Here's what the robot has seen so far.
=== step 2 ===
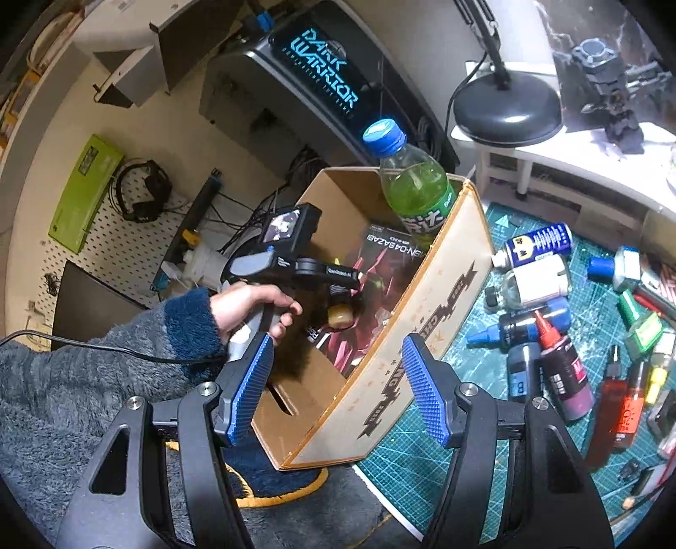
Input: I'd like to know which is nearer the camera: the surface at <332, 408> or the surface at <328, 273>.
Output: The surface at <332, 408>
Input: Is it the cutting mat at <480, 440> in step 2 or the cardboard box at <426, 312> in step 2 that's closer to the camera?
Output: The cutting mat
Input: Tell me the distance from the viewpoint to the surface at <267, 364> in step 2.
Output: 10.5cm
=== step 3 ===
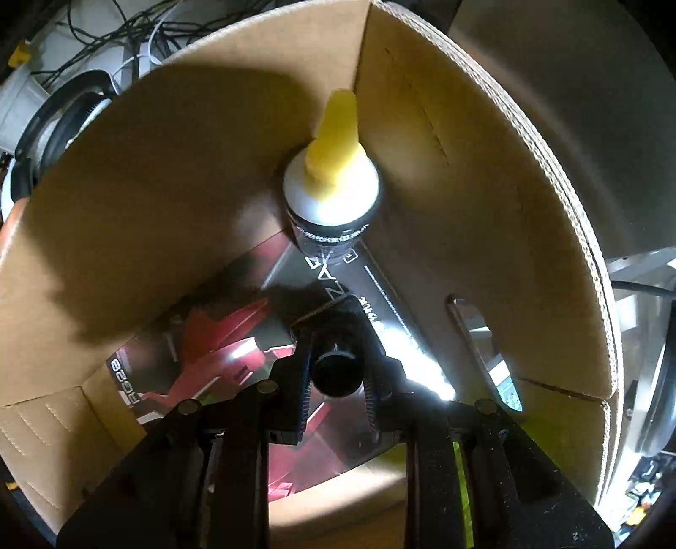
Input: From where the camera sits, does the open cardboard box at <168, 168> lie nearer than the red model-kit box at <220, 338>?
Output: Yes
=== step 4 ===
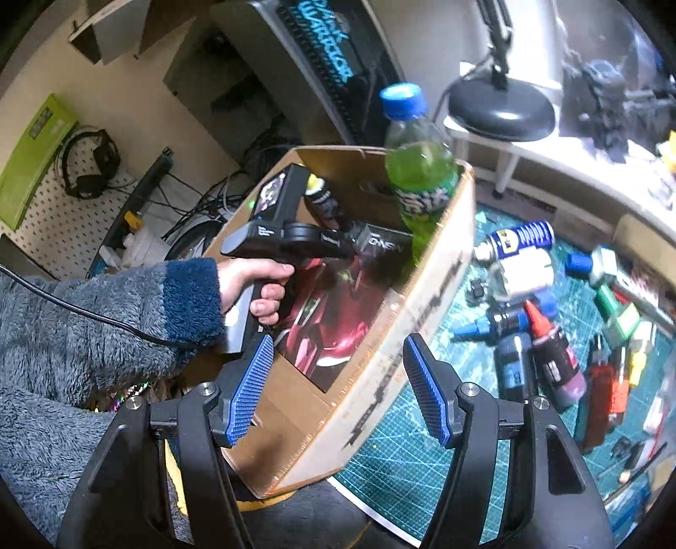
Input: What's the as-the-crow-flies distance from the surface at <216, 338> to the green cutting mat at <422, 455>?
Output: 26.0cm
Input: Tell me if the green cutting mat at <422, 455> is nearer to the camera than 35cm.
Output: Yes
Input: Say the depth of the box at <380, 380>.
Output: 20.2cm
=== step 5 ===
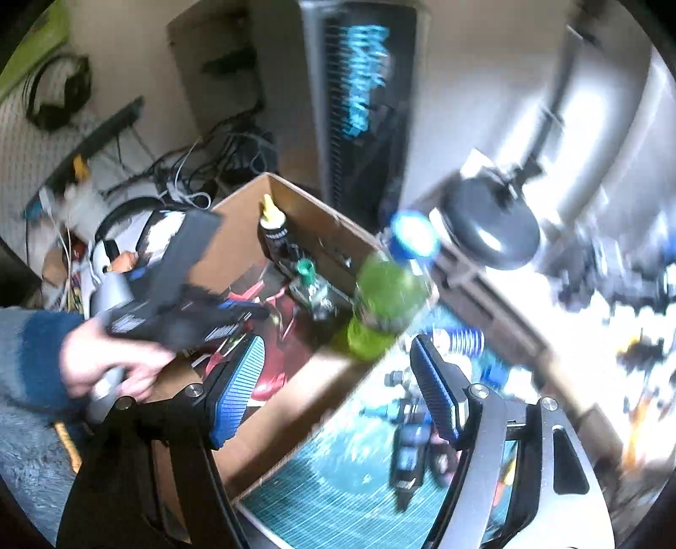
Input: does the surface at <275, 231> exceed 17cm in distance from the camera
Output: Yes
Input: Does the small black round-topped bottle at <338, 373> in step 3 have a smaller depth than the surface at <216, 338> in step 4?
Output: Yes
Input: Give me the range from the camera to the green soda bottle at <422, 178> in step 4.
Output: 18.5cm
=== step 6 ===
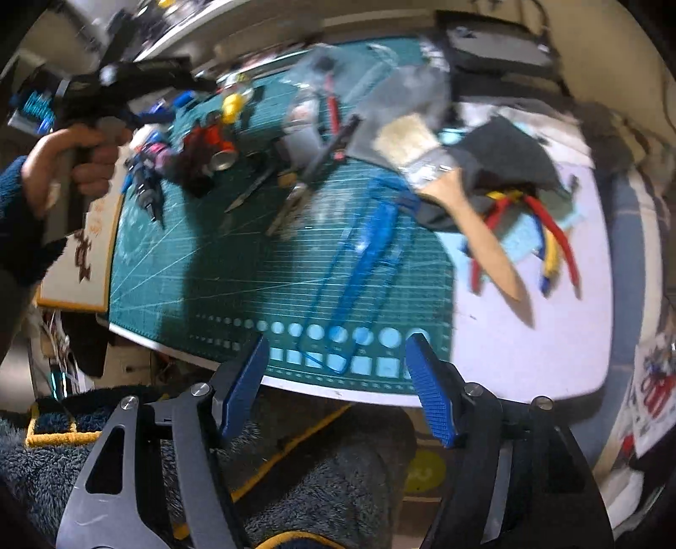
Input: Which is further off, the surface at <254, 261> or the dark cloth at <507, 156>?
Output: The surface at <254, 261>
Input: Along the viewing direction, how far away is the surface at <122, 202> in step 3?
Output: 8.0cm
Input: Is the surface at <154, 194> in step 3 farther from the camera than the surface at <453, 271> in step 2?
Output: No
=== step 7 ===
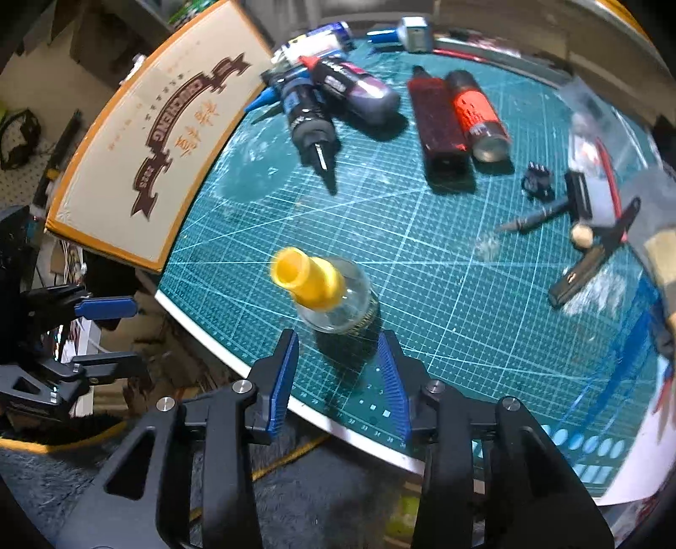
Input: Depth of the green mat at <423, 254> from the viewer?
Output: 17.2cm
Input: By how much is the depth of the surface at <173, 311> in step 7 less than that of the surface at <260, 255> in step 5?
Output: 17.5cm
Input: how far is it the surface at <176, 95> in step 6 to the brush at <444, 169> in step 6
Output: 55.8cm
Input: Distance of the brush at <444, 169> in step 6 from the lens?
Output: 18.3cm
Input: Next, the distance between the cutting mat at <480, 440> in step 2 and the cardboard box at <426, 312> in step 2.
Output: 19.0cm
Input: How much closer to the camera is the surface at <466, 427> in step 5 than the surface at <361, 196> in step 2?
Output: 35.9cm
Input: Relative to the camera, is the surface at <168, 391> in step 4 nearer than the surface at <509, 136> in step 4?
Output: No
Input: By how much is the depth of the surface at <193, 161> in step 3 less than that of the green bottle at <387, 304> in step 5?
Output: 10.5cm
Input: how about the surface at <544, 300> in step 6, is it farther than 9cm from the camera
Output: Yes
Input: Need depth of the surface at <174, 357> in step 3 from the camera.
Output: 16.9cm
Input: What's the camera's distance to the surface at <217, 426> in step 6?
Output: 6.2cm
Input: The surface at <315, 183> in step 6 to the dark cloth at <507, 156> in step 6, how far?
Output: 17.8cm
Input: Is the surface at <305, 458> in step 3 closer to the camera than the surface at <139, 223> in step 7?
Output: Yes
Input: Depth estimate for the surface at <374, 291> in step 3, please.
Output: 18.1cm
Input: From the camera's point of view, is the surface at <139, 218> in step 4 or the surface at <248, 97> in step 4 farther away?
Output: The surface at <248, 97> in step 4
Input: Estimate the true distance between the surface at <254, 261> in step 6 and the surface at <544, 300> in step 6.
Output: 27.4cm
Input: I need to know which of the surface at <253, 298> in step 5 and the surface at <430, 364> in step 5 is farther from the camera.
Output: The surface at <253, 298> in step 5
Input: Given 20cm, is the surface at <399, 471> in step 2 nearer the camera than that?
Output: No
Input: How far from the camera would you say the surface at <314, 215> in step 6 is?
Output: 23.9cm
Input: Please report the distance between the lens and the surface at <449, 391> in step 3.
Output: 17.5cm
